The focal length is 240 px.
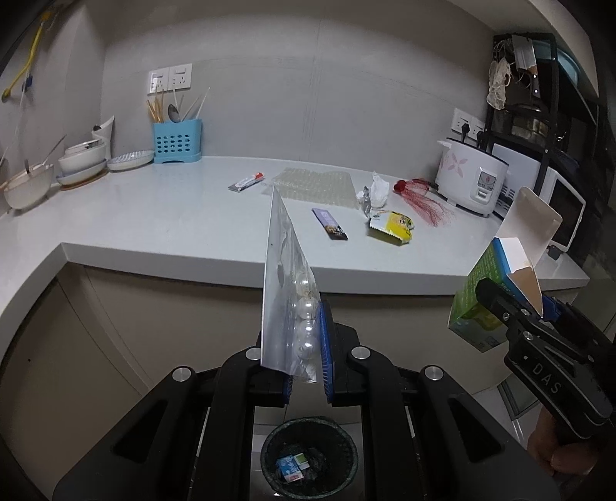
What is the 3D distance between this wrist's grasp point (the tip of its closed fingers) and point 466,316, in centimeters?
12.7

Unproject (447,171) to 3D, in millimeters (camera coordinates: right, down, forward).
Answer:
(430, -248, 595)

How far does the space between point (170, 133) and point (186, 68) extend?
0.758 ft

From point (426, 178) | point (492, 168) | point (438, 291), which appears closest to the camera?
point (438, 291)

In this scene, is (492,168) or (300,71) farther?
(300,71)

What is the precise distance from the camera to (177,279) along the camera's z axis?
289 millimetres

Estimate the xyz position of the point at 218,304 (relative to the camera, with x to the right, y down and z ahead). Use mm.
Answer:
(-125, 73, 317)

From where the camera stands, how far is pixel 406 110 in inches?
24.45

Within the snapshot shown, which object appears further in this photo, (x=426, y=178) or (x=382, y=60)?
(x=426, y=178)

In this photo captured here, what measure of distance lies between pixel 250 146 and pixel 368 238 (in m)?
0.532

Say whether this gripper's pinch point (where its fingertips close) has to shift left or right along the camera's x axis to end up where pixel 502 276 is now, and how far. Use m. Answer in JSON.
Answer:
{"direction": "right", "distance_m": 0.132}

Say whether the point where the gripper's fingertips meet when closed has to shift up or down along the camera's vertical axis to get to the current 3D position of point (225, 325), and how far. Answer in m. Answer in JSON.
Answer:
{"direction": "down", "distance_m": 0.079}

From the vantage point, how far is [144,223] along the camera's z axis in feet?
0.980

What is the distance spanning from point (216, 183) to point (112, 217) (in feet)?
0.762

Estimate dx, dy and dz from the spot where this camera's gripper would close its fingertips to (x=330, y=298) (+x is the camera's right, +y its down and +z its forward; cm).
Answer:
(3.4, 2.7, 19.1)

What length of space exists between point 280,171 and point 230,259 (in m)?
0.404

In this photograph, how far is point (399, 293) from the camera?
0.982 ft

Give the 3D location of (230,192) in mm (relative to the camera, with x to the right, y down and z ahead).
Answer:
(-143, -115, 425)

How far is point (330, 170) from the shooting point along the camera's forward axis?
2.225 ft

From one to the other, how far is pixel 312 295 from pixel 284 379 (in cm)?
5.2

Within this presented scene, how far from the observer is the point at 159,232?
28.5cm

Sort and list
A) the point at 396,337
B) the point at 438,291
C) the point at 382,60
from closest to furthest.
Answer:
the point at 438,291 < the point at 396,337 < the point at 382,60

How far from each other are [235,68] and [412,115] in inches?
22.89

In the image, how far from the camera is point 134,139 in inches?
23.90

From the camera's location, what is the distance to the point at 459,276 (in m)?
0.293

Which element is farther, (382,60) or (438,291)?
(382,60)

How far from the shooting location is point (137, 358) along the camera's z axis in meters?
0.420
